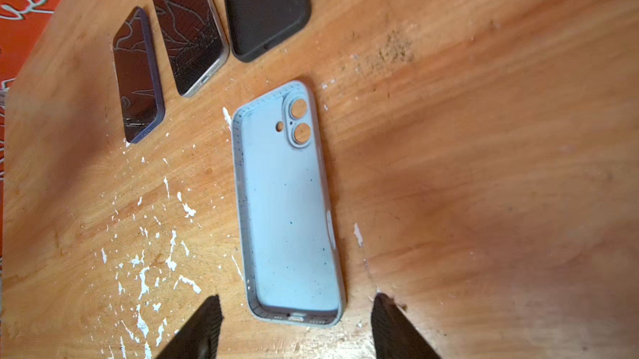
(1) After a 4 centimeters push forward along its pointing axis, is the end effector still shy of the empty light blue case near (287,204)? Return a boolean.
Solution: true
